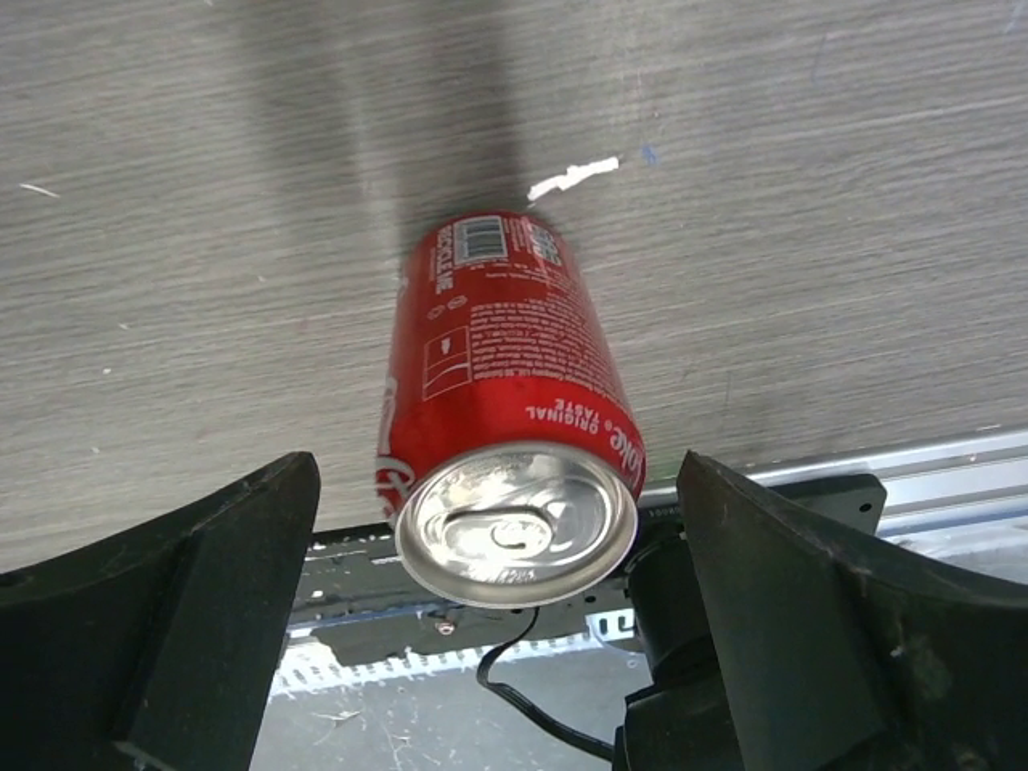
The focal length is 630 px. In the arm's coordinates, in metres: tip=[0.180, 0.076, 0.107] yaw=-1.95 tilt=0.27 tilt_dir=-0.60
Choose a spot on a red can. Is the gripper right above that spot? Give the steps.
Red can: at (511, 461)
Going straight down, the gripper lands at: (496, 468)
Error right in the image ≈ 0.004 m
Error up in the image ≈ 0.015 m
Image right, in the arm's axes = (cos(yaw), sin(yaw)) = (cos(-1.95), sin(-1.95)) = (-0.370, -0.929)
Image up, in the arm's axes = (-sin(yaw), cos(yaw)) = (0.929, -0.370)
Move = error right · image right + error up · image up = 0.004 · (-0.370, -0.929) + 0.015 · (0.929, -0.370) = (0.012, -0.009) m
Target = tip + move = (0.180, 0.076) + (0.012, -0.009) = (0.192, 0.067) m
Distance to move = √(0.012² + (-0.009)²) = 0.015 m
Lined up (within 0.02 m)? 0.015 < 0.02, so yes
